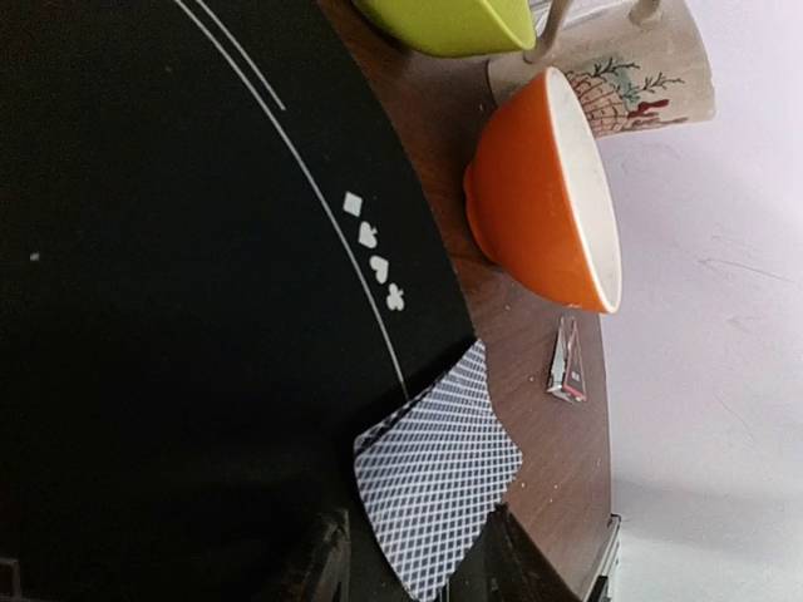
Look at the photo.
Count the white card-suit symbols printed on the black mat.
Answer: There are four white card-suit symbols.
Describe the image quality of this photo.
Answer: Slightly soft and grainy
Is the pointing axis of your fingers within 3 centimetres of the spot seen at [433, 483]? Yes or no?
Answer: yes
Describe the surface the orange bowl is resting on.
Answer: Dark brown wooden surface
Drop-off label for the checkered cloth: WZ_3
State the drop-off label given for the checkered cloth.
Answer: The drop-off label for the checkered cloth is WZ_3.
